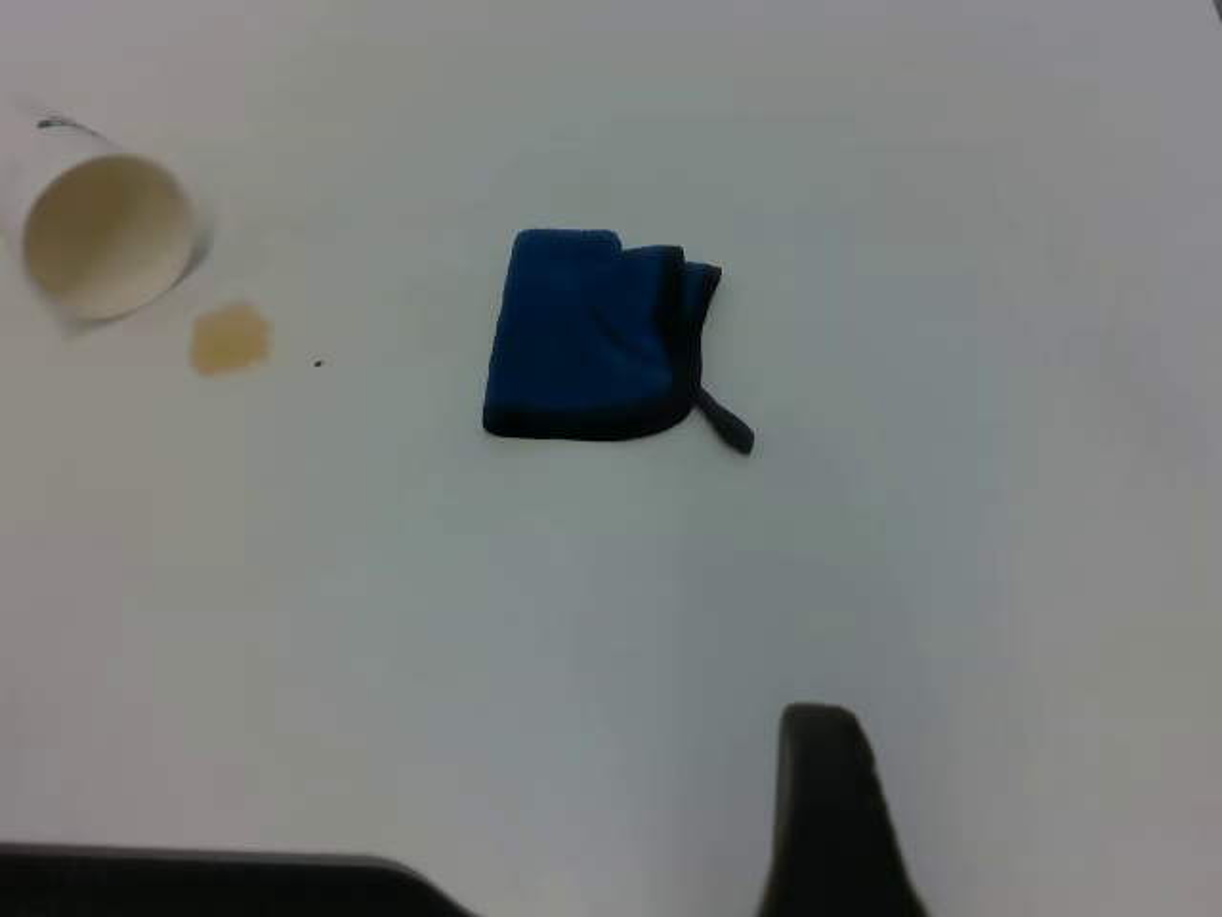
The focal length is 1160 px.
Q: How far away from the viewer does the cup at (105, 232) sit?
1: 15 in 2: 24 in
A: 2
Q: Compared to 2.2 in, is the stain at (230, 339) wider?
1: No 2: Yes
A: 1
Q: depth of the stain at (230, 339)
1: 8 in 2: 24 in 3: 14 in 4: 40 in
A: 2
Q: What distance separates the rag at (590, 339) from the camera?
1: 23 in 2: 50 in
A: 1
